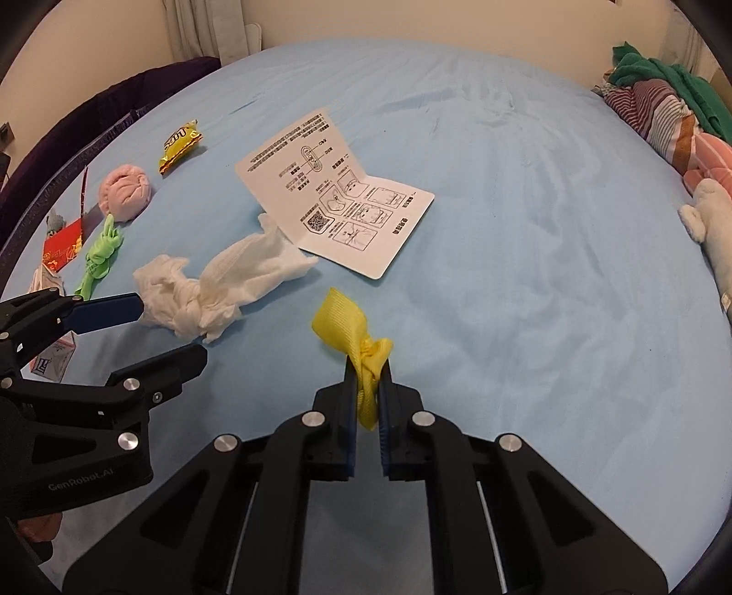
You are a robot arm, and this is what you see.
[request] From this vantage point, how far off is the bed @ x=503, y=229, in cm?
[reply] Around 17.8 centimetres.
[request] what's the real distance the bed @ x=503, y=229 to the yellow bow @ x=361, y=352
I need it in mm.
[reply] Around 139 millimetres.
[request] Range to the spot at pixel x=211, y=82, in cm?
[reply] It's about 52.1 centimetres away.
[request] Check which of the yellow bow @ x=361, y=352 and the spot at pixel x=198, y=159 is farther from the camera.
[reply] It's the spot at pixel x=198, y=159.
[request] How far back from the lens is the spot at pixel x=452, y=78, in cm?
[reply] Looks like 36.9 centimetres.
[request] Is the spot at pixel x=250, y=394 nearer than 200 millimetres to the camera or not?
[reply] yes
